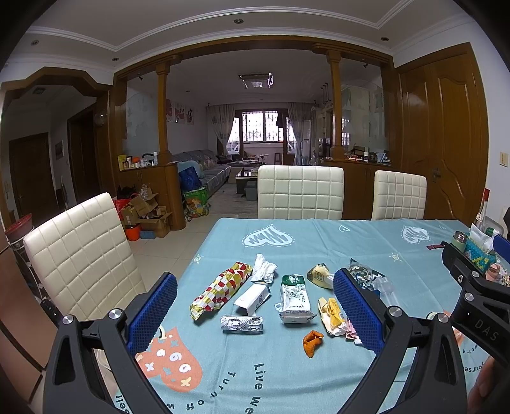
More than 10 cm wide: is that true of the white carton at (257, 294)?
no
